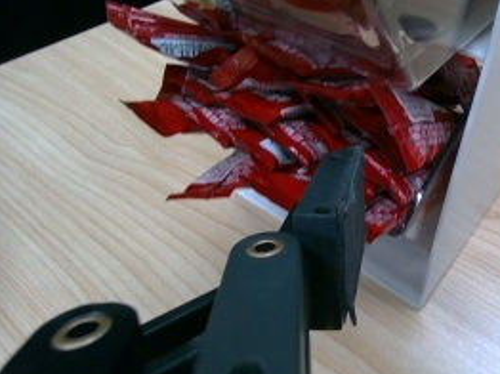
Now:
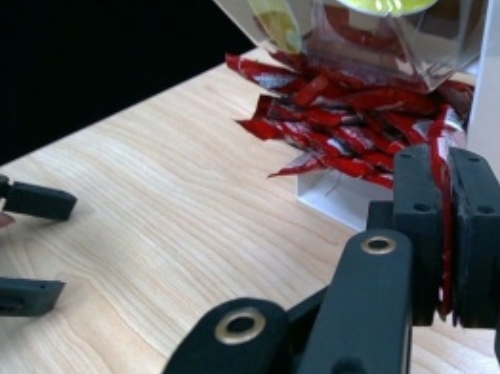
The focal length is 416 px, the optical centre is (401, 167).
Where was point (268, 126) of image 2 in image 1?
[178, 112]
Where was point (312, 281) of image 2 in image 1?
hidden
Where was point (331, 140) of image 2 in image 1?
[265, 141]
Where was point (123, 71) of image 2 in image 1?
[41, 1]
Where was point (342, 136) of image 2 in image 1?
[281, 138]
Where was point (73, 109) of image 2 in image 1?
out of view
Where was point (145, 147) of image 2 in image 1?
[43, 111]
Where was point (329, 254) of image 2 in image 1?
hidden
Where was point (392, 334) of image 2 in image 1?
on the gripper
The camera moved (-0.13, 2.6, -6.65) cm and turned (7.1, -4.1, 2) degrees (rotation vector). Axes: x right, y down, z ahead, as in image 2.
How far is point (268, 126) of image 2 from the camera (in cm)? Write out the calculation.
Same point in image 1: (178, 112)
Lens distortion: small
Without the rotation = (178, 112) rotated by (-7.1, 4.1, -2) degrees = (216, 172)
Disparity in x = 216 − 268 = -52 px
Pixels from centre = 216 − 401 = -185 px
Depth = (focal length × move right − pixels from centre × move ahead) / disparity = (416 × (-0.13) − (-185) × (-6.65)) / (-52) = (-54.08 − 1230.25) / (-52) = -1284.33 / (-52) = 24.7 cm
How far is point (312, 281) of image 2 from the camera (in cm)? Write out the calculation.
Same point in image 1: hidden, so can't triangulate
Depth by eye ≈ 26.8 cm
